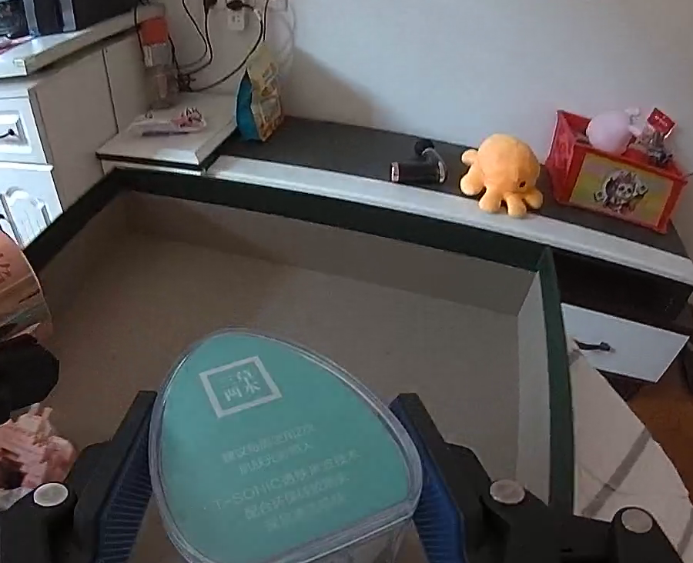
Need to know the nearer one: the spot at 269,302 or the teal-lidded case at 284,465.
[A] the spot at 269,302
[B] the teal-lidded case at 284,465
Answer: B
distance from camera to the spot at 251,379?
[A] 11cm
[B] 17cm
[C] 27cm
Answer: A
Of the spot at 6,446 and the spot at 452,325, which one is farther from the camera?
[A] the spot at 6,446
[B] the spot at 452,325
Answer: B
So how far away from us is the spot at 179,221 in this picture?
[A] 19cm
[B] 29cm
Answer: B
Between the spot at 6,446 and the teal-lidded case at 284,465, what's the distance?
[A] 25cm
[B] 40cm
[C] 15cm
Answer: C
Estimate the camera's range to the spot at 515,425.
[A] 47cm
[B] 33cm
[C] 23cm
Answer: C
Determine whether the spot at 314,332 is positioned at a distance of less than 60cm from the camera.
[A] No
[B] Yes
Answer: B
